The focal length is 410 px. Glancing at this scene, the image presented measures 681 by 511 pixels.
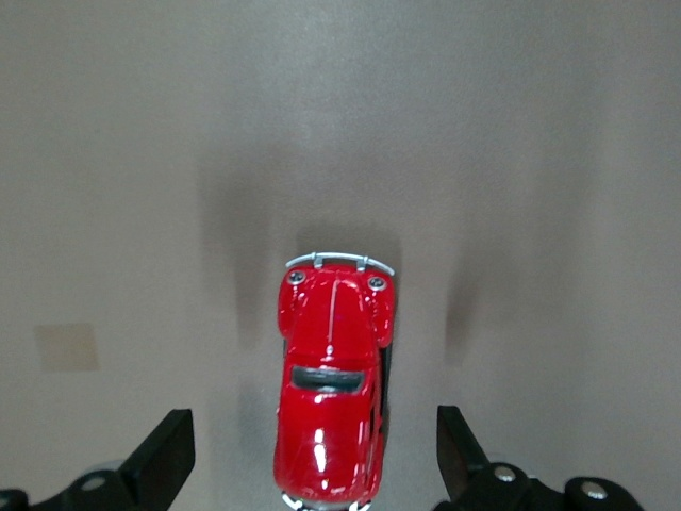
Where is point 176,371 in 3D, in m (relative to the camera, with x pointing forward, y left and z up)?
(0.187, 0.076, -0.050)

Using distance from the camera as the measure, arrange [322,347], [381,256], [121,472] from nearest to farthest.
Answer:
1. [121,472]
2. [322,347]
3. [381,256]

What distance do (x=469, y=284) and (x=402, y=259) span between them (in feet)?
0.097

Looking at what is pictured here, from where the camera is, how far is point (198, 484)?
19.5 centimetres

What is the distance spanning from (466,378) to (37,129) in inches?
8.34

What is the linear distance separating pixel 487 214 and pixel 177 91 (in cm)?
13.5

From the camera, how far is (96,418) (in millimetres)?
194

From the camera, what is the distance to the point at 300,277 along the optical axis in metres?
0.154

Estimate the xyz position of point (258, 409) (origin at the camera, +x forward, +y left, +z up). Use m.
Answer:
(0.186, 0.039, -0.068)

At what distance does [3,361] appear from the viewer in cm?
19.3

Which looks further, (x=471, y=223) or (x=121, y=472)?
(x=471, y=223)

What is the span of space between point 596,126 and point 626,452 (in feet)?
0.450

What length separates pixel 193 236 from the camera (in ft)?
0.578

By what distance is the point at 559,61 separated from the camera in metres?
0.154

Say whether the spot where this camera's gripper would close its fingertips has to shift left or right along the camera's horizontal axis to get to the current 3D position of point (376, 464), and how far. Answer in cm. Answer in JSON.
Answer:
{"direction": "right", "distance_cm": 2.3}

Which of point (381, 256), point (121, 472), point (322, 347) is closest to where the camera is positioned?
point (121, 472)

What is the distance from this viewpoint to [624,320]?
6.55 inches

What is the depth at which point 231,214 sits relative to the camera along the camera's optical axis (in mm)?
173

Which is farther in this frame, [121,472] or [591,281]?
[591,281]

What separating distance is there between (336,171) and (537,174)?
79 mm

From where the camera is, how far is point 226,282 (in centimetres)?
17.8

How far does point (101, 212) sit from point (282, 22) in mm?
110

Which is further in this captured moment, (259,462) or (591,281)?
(259,462)

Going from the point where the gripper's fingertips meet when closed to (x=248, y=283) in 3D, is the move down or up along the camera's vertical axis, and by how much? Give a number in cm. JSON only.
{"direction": "up", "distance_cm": 5.2}

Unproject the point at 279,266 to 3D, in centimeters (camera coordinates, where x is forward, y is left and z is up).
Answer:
(17.5, 2.7, -0.3)

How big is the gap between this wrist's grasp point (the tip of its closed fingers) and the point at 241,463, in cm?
5.7

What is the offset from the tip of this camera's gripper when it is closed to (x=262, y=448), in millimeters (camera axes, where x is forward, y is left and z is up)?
(25, 27, -25)
